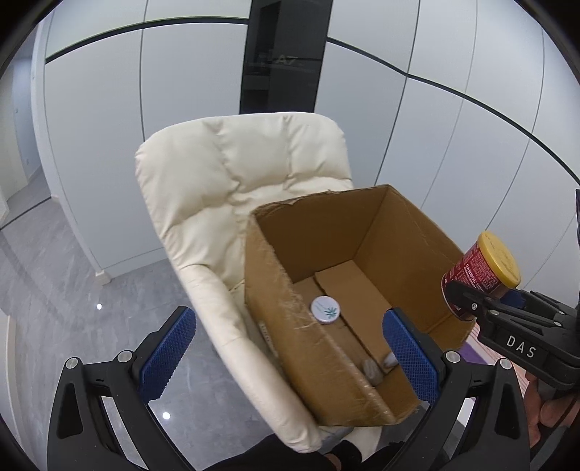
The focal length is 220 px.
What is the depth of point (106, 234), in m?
0.72
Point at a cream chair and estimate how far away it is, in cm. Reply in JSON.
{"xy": [218, 188], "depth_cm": 39.5}
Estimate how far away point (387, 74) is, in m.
0.94
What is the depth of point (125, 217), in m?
0.74
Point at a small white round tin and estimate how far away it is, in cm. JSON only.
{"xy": [325, 310], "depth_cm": 40.6}
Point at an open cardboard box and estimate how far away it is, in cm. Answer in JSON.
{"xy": [276, 290], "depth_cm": 22.8}
